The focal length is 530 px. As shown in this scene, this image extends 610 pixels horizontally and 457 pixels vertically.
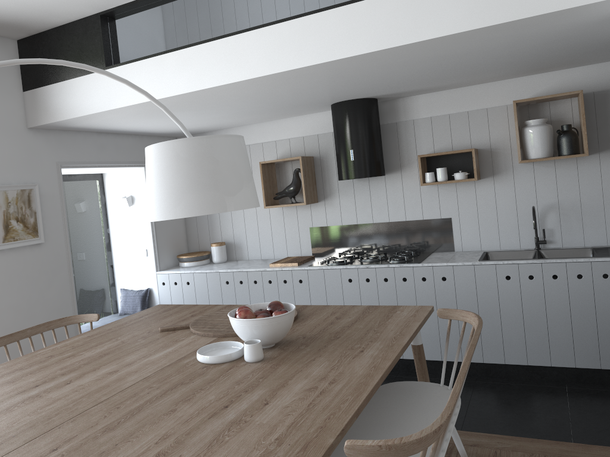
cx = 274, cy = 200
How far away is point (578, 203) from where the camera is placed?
4135 millimetres

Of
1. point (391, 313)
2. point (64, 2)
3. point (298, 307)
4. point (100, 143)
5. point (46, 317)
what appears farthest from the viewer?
point (100, 143)

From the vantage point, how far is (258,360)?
2194mm

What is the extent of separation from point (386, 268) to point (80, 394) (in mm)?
2794

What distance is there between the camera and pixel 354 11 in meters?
2.90

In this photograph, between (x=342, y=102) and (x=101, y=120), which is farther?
(x=342, y=102)

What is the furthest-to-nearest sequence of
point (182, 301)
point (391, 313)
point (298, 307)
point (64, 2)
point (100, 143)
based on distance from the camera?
point (182, 301) → point (100, 143) → point (64, 2) → point (298, 307) → point (391, 313)

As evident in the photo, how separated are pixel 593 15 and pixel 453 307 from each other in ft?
7.46

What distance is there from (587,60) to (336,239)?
2.51 m

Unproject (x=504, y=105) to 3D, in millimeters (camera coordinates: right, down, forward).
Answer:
(1888, -779, 4323)

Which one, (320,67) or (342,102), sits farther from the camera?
(342,102)

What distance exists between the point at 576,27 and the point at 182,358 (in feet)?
8.71

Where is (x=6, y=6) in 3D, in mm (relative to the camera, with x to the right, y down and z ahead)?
(-1765, -1274, 3462)

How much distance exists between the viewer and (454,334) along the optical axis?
4.07 metres

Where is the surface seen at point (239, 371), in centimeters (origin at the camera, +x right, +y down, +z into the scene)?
(-14, 69, 212)

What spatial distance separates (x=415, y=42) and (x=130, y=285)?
13.0ft

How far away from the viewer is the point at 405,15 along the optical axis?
110 inches

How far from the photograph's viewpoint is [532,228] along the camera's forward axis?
4.29 meters

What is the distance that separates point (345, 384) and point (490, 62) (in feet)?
8.53

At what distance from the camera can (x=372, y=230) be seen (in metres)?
4.90

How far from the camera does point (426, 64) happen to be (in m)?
3.37

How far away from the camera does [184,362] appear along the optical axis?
2.31 metres
